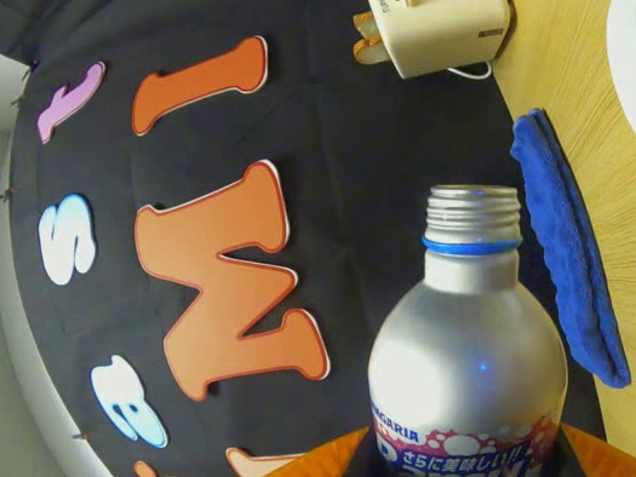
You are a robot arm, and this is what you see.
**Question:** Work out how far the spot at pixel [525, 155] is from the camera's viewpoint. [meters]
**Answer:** About 0.418 m.

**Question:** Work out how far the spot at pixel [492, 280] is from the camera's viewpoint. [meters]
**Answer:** About 0.088 m.

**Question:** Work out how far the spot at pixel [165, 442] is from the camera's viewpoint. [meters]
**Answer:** About 0.675 m.

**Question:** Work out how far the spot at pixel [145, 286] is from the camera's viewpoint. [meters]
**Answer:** About 0.676 m.

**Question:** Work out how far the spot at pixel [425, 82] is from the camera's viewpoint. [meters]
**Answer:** About 0.625 m.

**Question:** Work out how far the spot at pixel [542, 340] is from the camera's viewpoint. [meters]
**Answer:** About 0.084 m.

